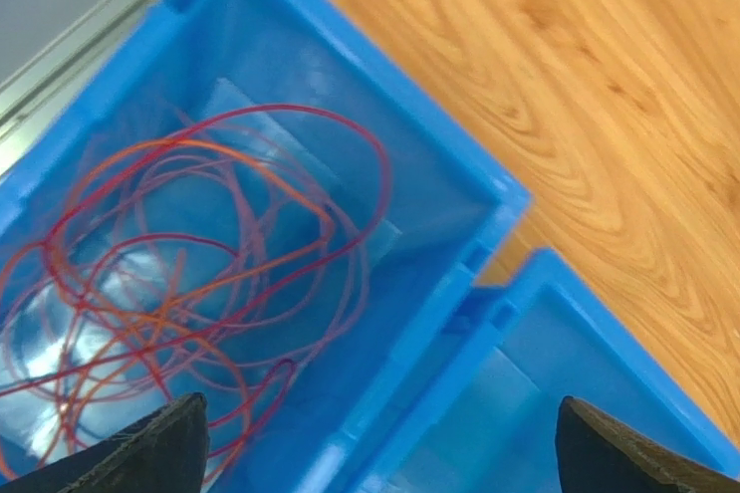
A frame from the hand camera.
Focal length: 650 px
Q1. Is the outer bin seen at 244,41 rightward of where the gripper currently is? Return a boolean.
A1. false

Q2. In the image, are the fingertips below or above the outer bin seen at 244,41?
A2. Below.

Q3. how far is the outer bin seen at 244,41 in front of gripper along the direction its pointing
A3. 192 mm.

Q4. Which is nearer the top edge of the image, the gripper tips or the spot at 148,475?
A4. The gripper tips.

